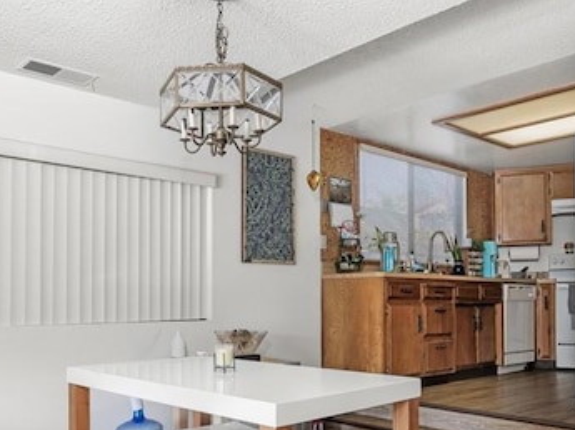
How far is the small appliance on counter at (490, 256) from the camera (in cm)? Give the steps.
Edges: (490, 239), (490, 278)
True span ~ 39.2 cm
Span in the image = 278 - 239 = 39 px
Focal length ~ 630 px
Depth = focal length * true span / span in the image = 630 * 39.2 / 39 = 633.2 cm
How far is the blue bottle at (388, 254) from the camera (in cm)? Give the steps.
Edges: (389, 231), (388, 272)
True span ~ 34.7 cm
Span in the image = sqrt((389 - 388)**2 + (272 - 231)**2) = 41 px
Depth = focal length * true span / span in the image = 630 * 34.7 / 41 = 533.2 cm
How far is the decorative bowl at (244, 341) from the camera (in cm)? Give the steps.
Edges: (214, 334), (267, 334)
True span ~ 35.1 cm
Span in the image = 267 - 214 = 53 px
Depth = focal length * true span / span in the image = 630 * 35.1 / 53 = 417.2 cm
